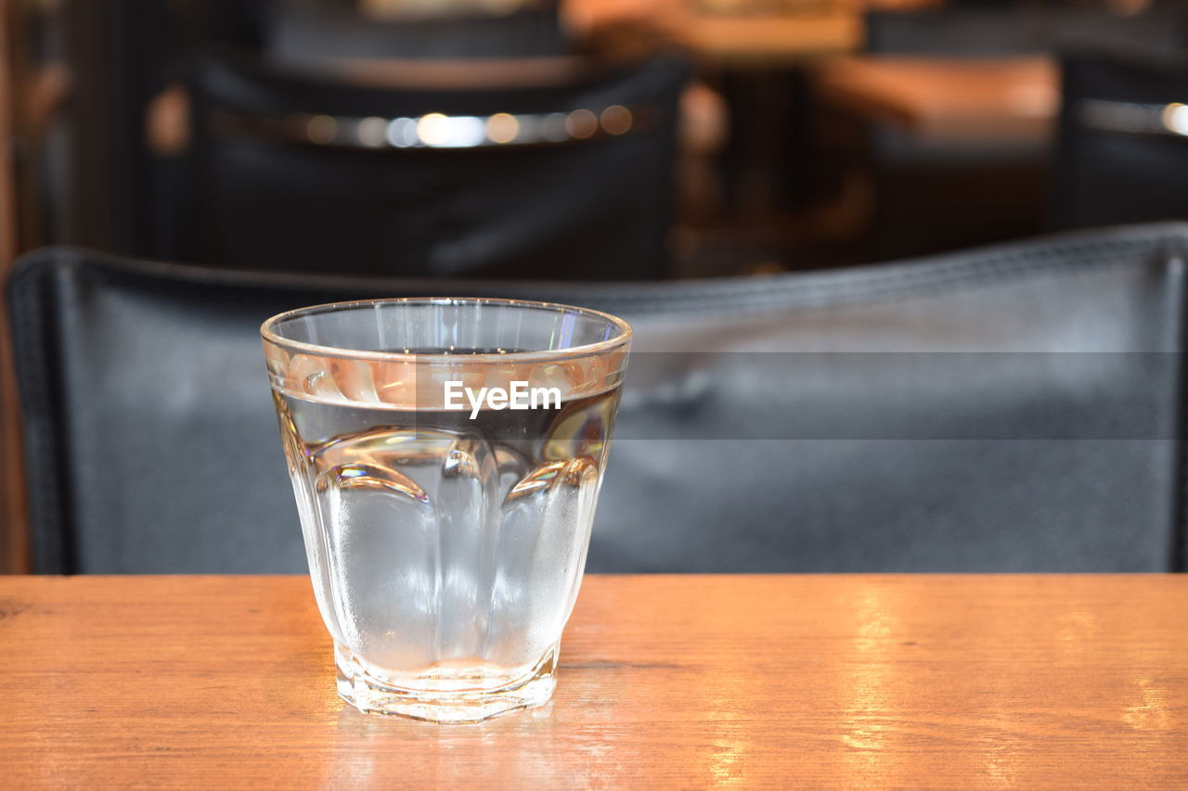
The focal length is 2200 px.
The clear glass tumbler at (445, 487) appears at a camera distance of 52 cm.
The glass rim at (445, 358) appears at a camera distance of 50 cm.
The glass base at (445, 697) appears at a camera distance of 53 cm.
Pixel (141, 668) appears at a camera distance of 55 cm.
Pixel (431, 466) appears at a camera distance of 52 cm.
